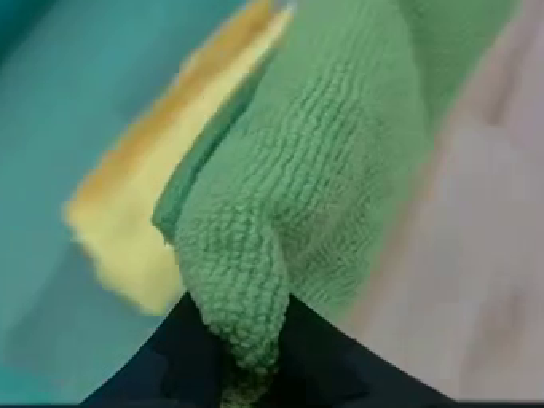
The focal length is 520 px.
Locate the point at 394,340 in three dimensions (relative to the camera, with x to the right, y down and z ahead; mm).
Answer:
(52, 59, 234)

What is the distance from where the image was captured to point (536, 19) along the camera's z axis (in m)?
0.318

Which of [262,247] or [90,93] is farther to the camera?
[90,93]

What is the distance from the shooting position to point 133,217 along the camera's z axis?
0.643 ft

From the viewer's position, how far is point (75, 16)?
271mm

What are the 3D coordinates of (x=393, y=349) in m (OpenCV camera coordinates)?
(0.051, 0.063, 0.232)

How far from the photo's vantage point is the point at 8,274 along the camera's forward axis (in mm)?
214

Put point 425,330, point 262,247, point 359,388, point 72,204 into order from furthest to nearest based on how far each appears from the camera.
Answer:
1. point 425,330
2. point 72,204
3. point 262,247
4. point 359,388

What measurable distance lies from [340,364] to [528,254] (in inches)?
8.58

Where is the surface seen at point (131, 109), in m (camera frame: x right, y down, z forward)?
(-0.071, -0.048, 0.254)

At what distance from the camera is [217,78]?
0.743 ft

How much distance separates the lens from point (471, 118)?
0.936ft

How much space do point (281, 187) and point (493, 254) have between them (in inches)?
7.30

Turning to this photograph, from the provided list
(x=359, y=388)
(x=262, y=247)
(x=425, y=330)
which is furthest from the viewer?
(x=425, y=330)

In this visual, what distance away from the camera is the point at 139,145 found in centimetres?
21.2

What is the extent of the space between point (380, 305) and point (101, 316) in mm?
123

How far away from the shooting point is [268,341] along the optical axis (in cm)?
8.0

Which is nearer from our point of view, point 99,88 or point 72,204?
point 72,204

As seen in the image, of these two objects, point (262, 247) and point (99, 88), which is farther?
point (99, 88)

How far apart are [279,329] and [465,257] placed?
19.3cm

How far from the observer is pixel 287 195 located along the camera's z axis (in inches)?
4.02

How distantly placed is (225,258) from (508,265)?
0.659 feet

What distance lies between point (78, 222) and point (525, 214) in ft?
0.681
